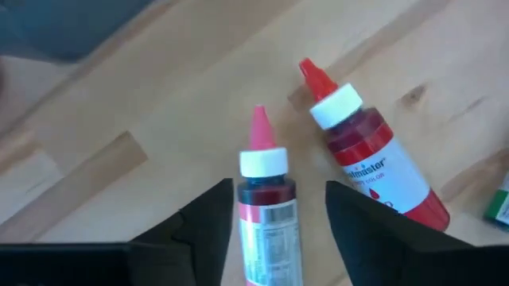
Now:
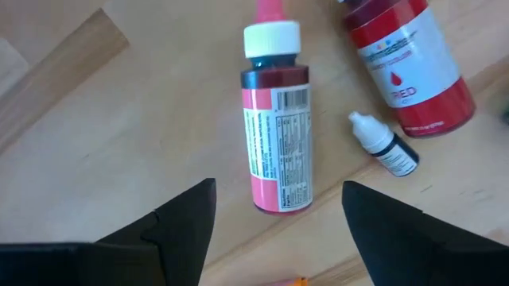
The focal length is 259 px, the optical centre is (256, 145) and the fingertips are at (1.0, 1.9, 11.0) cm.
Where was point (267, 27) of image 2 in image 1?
[259, 154]
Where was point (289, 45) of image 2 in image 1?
[278, 168]
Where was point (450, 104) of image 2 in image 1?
[426, 216]
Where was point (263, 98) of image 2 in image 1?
[254, 213]
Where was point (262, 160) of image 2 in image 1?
[254, 266]
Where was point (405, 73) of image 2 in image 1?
[381, 190]
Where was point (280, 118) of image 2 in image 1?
[267, 231]
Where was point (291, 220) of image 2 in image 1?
out of view
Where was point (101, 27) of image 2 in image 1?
[126, 144]
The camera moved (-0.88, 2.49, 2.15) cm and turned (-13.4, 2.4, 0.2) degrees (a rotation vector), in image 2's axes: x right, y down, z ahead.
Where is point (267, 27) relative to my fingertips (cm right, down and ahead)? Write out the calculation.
In image 1: (259, 154)
Lens distortion: small
Corrected for the turn = (259, 154) rotated by (13.4, -2.4, -0.2) degrees = (248, 93)
Disparity in y = 93 - 27 = 66 px
Pixels from centre = 93 - 145 = -52 px
Depth = (focal length * move down - pixels from centre * move ahead) / disparity = (259 * 2.49 - (-52) * 2.15) / 66 = (644.91 - (-111.8)) / 66 = 756.71 / 66 = 11.5 cm
Right of the camera = (x - centre x) * depth / focal length = (267 - 256) * 11.5 / 259 = 0.5 cm
Down from the camera = (y - centre y) * depth / focal length = (27 - 145) * 11.5 / 259 = -5.2 cm
From the fingertips = (right, down, depth) - fingertips = (0.5, -5.2, 11.5) - (1.0, 1.9, 11.0) = (-0.5, -7.1, 0.5) cm
Between the fingers? no
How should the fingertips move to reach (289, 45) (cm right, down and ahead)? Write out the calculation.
In image 1: (278, 168)
Lens distortion: small
Corrected for the turn = (278, 168) rotated by (13.4, -2.4, -0.2) degrees = (267, 107)
Disparity in y = 107 - 45 = 62 px
Pixels from centre = 107 - 145 = -38 px
Depth = (focal length * move down - pixels from centre * move ahead) / disparity = (259 * 2.49 - (-38) * 2.15) / 62 = (644.91 - (-81.7)) / 62 = 726.61 / 62 = 11.7 cm
Right of the camera = (x - centre x) * depth / focal length = (289 - 256) * 11.7 / 259 = 1.5 cm
Down from the camera = (y - centre y) * depth / focal length = (45 - 145) * 11.7 / 259 = -4.5 cm
From the fingertips = (right, down, depth) - fingertips = (1.5, -4.5, 11.7) - (1.0, 1.9, 11.0) = (0.5, -6.4, 0.7) cm
Between the fingers? no
